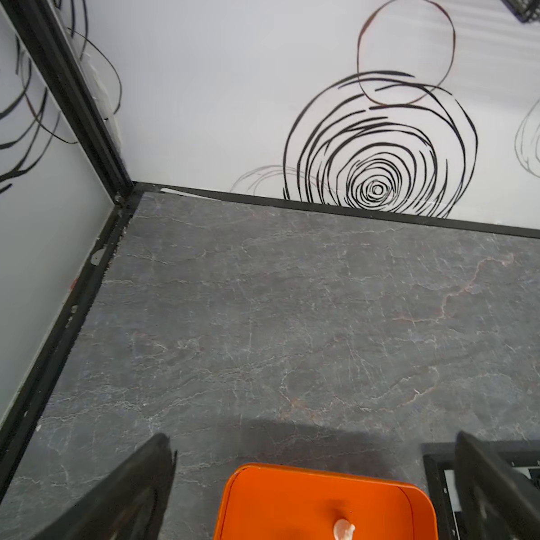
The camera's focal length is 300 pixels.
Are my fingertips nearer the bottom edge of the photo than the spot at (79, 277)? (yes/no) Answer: Yes.
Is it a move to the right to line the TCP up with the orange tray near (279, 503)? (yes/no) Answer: No.
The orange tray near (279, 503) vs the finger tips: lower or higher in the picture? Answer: Lower.
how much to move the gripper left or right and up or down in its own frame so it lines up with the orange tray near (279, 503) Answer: 32 mm to the left / 229 mm down.
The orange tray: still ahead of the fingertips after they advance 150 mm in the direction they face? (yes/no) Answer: No.
